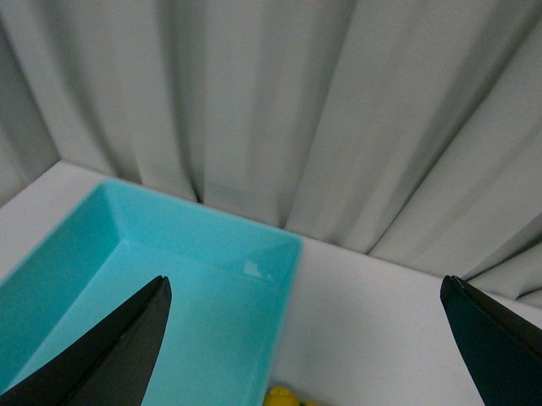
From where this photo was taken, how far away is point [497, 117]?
11.2 inches.

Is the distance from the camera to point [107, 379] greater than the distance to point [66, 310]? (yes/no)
No.

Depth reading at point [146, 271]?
17.2 inches.

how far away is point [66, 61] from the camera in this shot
15.6 inches.

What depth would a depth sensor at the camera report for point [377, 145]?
13.9 inches.

